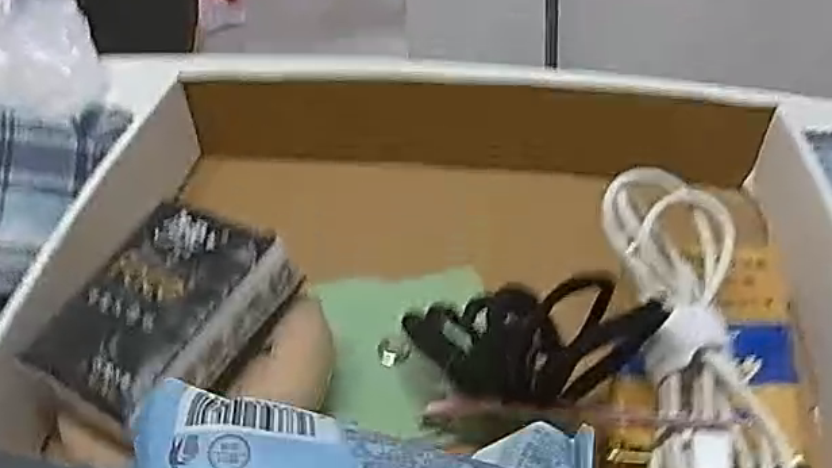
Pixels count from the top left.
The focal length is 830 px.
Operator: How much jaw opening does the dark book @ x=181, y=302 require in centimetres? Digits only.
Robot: 6.5
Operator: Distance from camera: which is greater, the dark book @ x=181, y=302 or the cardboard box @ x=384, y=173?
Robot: cardboard box
